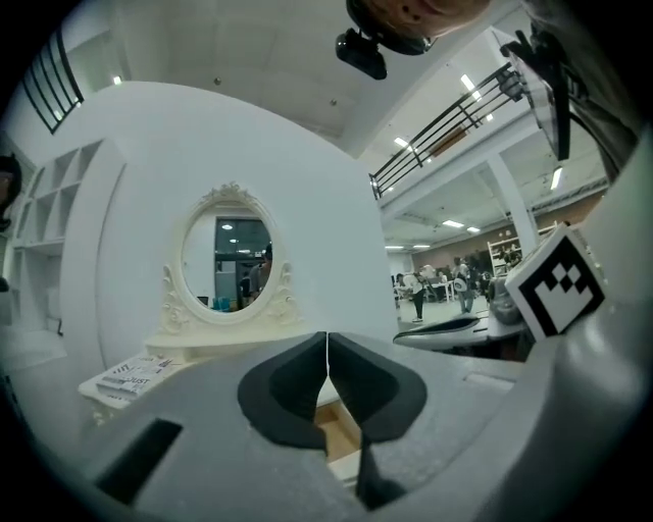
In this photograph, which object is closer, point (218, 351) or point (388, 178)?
point (218, 351)

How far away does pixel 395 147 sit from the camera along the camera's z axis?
415.1cm

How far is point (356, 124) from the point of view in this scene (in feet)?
12.09

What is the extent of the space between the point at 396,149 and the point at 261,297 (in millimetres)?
5827

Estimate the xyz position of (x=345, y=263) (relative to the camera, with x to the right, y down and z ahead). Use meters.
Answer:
(0.118, 0.035, 0.954)

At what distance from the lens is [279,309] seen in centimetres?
70.6

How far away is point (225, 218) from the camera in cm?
72.6

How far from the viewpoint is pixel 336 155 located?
1.15 m

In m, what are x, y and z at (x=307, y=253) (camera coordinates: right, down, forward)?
(-0.106, -0.026, 0.859)

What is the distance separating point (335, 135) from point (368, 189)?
15.292 feet

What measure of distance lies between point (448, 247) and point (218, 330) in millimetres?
7092

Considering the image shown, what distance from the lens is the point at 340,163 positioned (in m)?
1.15

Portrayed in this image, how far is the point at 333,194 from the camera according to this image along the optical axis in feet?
3.39

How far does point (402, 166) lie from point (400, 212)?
1071 mm

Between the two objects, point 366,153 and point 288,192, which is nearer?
point 288,192

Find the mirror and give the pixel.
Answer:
(229, 266)

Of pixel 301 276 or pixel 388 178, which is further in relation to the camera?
pixel 388 178

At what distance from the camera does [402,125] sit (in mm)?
3350
